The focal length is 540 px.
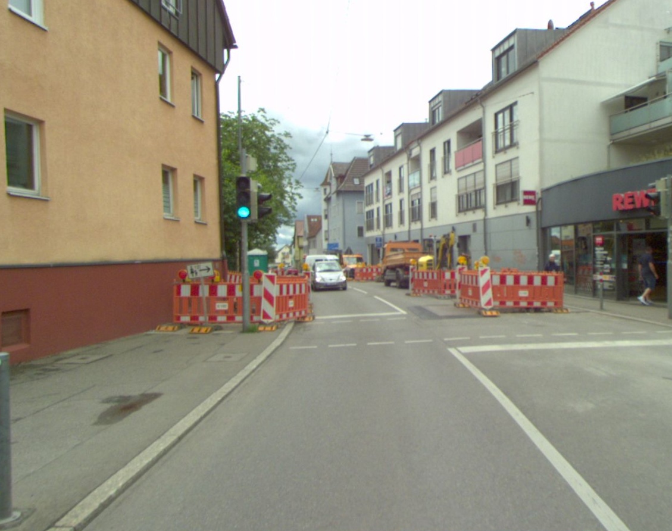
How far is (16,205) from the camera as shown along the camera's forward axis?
8.77 m

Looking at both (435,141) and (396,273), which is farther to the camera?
(435,141)

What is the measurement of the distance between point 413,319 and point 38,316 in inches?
351

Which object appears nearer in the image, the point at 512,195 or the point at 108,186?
the point at 108,186

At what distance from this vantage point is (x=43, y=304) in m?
9.26

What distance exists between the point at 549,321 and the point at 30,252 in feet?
36.9

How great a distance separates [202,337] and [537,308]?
8546 mm

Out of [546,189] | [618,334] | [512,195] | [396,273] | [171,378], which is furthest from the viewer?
[396,273]

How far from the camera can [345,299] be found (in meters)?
22.6

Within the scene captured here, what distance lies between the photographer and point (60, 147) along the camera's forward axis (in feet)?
32.0

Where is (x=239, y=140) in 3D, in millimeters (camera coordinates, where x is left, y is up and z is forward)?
(3849, 5321, 23729)

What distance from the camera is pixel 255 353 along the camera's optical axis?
9.94 m

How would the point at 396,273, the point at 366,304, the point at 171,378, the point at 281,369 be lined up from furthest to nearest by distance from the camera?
the point at 396,273, the point at 366,304, the point at 281,369, the point at 171,378

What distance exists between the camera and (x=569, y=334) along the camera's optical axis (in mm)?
11105

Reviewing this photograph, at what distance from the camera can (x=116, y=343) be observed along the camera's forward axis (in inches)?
439

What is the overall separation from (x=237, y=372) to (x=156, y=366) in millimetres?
1544

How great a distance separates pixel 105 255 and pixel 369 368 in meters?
5.67

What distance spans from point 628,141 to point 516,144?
5.18m

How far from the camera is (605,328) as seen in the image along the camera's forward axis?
38.7 ft

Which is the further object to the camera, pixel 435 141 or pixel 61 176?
pixel 435 141

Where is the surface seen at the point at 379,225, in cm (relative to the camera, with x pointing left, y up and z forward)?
(-490, 411, 5531)

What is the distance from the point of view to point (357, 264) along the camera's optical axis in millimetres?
47202

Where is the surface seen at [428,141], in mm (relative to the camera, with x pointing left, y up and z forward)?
(-7077, 9112, 39303)
